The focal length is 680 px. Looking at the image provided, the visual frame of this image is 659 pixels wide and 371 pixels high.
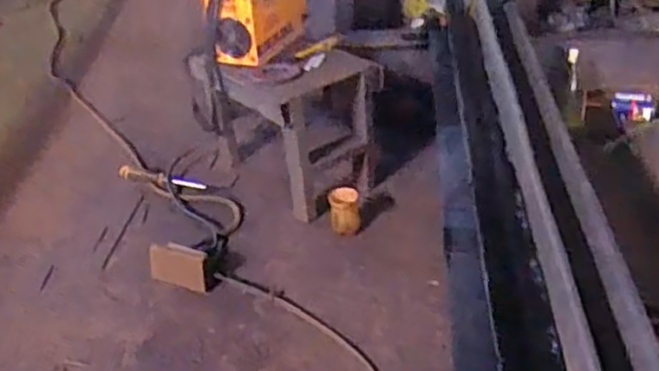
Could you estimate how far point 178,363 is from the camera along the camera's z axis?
111.5 cm

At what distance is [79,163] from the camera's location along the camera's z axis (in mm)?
1655

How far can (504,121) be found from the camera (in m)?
1.10

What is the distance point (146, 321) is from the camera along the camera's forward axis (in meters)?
1.21

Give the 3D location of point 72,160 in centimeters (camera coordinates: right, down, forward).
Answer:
(-63.8, -6.1, 168.0)

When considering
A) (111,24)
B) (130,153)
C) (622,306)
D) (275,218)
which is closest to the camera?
(622,306)

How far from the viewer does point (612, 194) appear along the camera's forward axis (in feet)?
4.51

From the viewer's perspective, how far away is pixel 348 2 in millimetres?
1776

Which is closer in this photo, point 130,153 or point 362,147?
point 362,147

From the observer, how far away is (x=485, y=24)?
1.36 metres

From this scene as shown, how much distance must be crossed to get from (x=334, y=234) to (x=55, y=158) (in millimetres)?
801

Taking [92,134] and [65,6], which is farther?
[65,6]

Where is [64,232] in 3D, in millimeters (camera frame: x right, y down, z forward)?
(-567, 101, 1447)

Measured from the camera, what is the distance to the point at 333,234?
4.554ft

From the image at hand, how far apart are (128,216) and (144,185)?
92 mm

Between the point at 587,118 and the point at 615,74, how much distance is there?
0.453 ft

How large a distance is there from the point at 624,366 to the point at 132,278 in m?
0.94

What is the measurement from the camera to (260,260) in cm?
132.2

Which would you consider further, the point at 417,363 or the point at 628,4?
the point at 628,4

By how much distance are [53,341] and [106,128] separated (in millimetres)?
751

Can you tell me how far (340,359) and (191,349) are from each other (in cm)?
25.4

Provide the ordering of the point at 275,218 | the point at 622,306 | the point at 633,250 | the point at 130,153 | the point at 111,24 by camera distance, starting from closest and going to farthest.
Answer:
the point at 622,306 → the point at 633,250 → the point at 275,218 → the point at 130,153 → the point at 111,24

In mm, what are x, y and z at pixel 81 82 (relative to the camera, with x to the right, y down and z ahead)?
(-775, -321, 2111)
